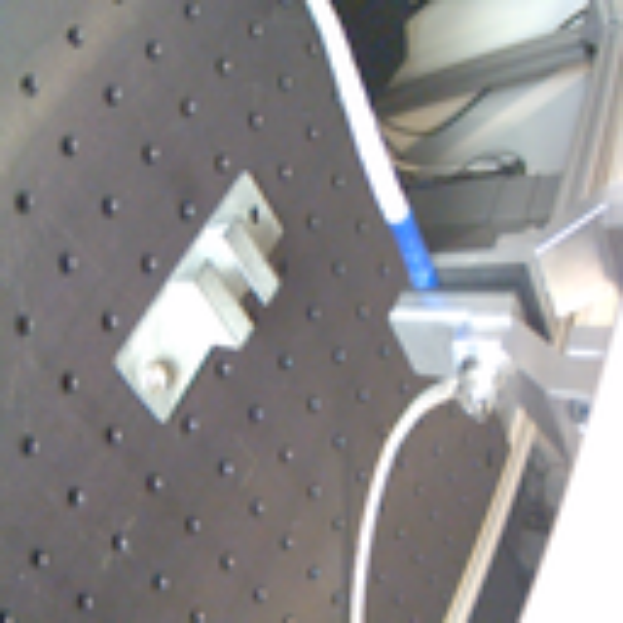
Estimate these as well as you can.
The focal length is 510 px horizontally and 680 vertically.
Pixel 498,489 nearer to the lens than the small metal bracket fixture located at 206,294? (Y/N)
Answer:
N.
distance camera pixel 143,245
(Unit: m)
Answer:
0.203
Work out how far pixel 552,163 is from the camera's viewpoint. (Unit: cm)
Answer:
104.2
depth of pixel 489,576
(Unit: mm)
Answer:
393
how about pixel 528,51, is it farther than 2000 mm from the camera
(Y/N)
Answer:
N.
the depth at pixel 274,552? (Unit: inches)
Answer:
9.7
